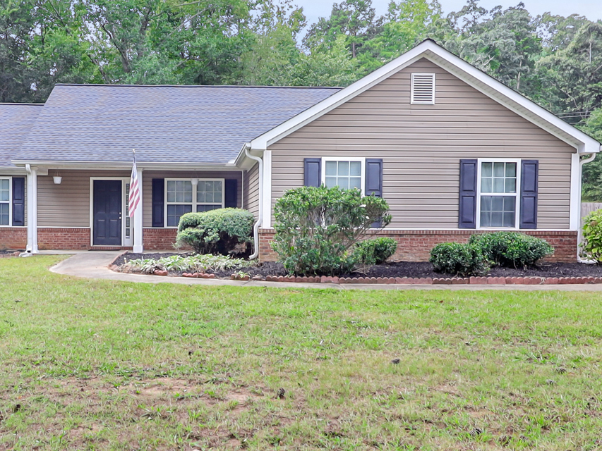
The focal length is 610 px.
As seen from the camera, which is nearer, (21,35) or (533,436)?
(533,436)

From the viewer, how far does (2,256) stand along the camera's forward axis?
48.1 ft

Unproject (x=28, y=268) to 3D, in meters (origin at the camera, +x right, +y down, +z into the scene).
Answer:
(-5.45, 0.86, 11.48)

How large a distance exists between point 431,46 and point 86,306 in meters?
9.92

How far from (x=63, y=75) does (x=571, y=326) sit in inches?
1116

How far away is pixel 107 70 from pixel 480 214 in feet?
72.7

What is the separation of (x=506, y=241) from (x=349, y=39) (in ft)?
110

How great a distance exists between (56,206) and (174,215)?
3600 mm

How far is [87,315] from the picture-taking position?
22.4ft

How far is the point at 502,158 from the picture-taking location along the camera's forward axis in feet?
48.0

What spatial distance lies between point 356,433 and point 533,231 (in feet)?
39.0

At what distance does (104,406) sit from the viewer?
3993 millimetres

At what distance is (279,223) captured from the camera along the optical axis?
36.2ft

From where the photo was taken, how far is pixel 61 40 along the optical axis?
2799 centimetres

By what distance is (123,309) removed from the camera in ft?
23.6

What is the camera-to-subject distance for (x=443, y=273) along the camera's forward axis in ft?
36.6

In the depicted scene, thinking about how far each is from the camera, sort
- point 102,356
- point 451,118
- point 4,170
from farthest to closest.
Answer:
point 4,170
point 451,118
point 102,356

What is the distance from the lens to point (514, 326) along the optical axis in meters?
6.67

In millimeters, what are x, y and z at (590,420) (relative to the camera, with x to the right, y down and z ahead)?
(1790, 1259, 4169)

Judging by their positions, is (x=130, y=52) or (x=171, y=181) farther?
(x=130, y=52)

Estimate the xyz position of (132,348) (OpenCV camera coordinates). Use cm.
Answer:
(-158, 115, 546)

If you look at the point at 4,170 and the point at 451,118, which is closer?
the point at 451,118

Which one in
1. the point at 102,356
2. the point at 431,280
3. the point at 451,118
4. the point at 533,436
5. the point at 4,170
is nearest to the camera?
the point at 533,436
